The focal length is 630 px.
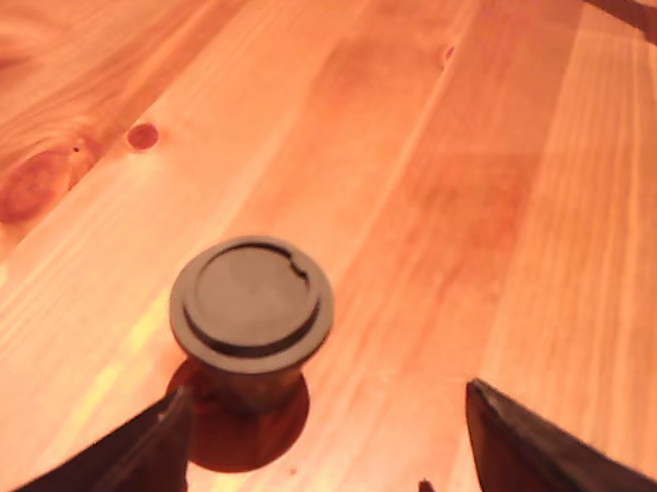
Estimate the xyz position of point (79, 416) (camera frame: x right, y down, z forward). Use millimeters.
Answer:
(-62, 43, 155)

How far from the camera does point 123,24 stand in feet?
0.871

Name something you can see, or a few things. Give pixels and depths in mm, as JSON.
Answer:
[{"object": "coffee capsule", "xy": [252, 318], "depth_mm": 132}]

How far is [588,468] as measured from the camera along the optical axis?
0.292 ft

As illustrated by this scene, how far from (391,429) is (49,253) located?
11.1cm

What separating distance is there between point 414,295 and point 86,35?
174 mm

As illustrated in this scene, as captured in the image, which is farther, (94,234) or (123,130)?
(123,130)

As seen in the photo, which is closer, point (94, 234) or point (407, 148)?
point (94, 234)

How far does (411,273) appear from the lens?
19.4cm

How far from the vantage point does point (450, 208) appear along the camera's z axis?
0.700ft

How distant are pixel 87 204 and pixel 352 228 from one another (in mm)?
85

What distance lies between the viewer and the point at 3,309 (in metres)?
0.172

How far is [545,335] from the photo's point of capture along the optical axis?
184 mm

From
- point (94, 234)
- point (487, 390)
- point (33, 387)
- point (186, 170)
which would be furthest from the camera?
point (186, 170)

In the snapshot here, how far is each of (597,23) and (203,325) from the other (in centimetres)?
25.2

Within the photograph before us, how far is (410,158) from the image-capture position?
8.96 inches

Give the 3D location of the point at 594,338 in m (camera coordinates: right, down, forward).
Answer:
(0.076, 0.026, 0.185)

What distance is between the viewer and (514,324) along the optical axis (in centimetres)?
18.6
